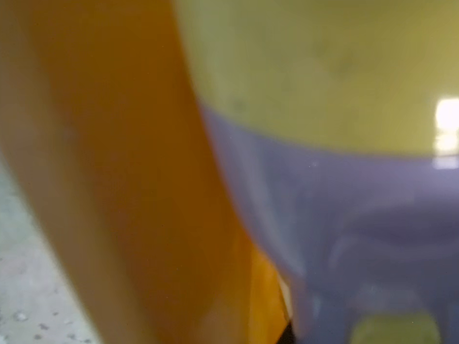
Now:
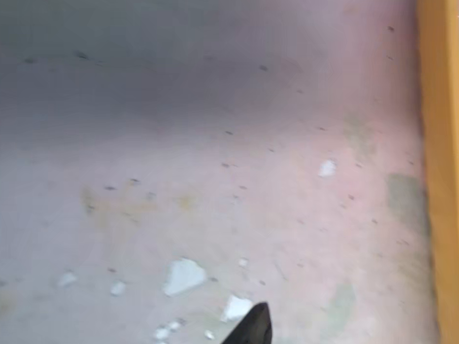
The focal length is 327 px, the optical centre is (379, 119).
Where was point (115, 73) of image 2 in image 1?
out of view
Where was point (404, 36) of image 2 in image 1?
out of view
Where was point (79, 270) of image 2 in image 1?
out of view
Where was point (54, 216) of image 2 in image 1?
out of view
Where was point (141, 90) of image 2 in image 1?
out of view
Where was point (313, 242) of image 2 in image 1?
out of view
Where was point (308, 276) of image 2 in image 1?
out of view
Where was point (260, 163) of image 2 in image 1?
out of view
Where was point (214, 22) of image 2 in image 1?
out of view
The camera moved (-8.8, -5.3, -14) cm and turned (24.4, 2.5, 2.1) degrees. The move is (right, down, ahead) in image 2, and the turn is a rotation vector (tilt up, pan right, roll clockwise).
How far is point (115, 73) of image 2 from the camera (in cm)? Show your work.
In image 1: out of view, so can't triangulate
Estimated depth: about 18.2 cm
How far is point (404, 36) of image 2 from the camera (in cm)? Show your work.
In image 1: out of view, so can't triangulate
Estimated depth: about 24.8 cm
